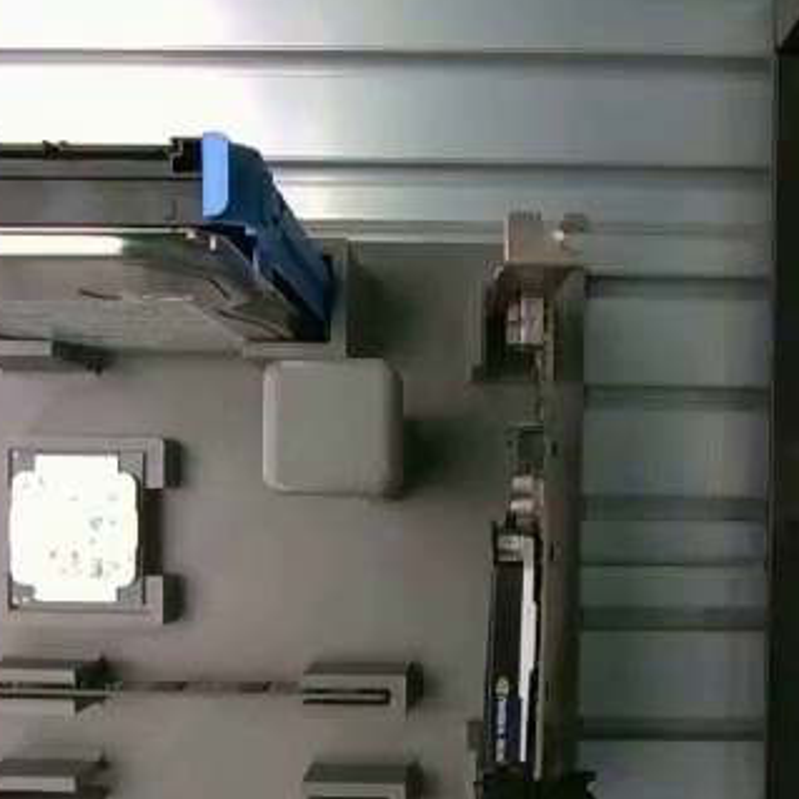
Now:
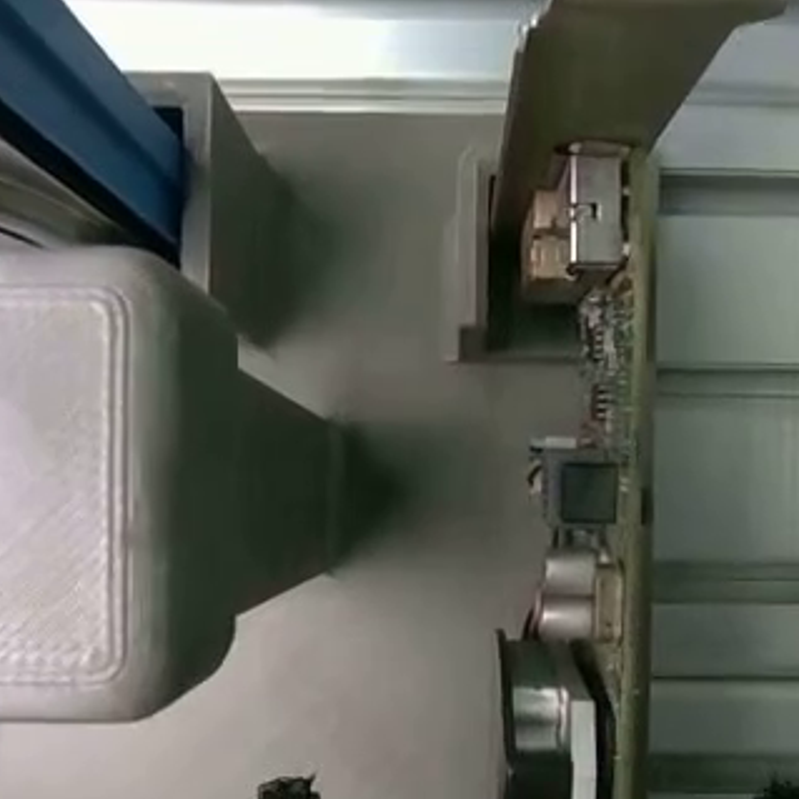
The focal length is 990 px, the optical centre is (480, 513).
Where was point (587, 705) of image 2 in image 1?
[530, 539]
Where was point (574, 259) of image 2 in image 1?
[522, 341]
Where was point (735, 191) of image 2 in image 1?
[629, 284]
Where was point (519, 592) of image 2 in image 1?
[503, 501]
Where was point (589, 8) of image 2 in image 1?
[519, 267]
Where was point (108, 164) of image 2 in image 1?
[310, 293]
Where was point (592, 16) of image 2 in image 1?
[521, 268]
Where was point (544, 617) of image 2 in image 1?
[512, 507]
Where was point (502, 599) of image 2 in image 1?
[494, 506]
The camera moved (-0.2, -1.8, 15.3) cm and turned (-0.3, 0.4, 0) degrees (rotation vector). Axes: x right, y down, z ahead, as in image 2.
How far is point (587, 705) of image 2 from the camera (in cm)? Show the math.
Match in image 1: (530, 539)
Lens distortion: small
With the camera's turn undone = (530, 539) rotated by (0.3, -0.4, 0) degrees = (523, 534)
Disparity in y = 534 - 705 = -171 px
Pixels from centre = 534 - 513 = 21 px
Depth = (focal length * move down - pixels from centre * move ahead) / disparity = (990 * (-1.8) - 21 * 15.3) / (-171) = (-1782 - 321.3) / (-171) = -2103.3 / (-171) = 12.3 cm
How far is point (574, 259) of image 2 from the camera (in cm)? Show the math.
Match in image 1: (522, 341)
Lens distortion: small
With the camera's turn undone = (522, 341) rotated by (0.3, -0.4, 0) degrees = (515, 336)
Disparity in y = 336 - 259 = 77 px
Pixels from centre = 336 - 513 = -177 px
Depth = (focal length * move down - pixels from centre * move ahead) / disparity = (990 * (-1.8) - (-177) * 15.3) / 77 = (-1782 - (-2708.1)) / 77 = 926.1 / 77 = 12.0 cm
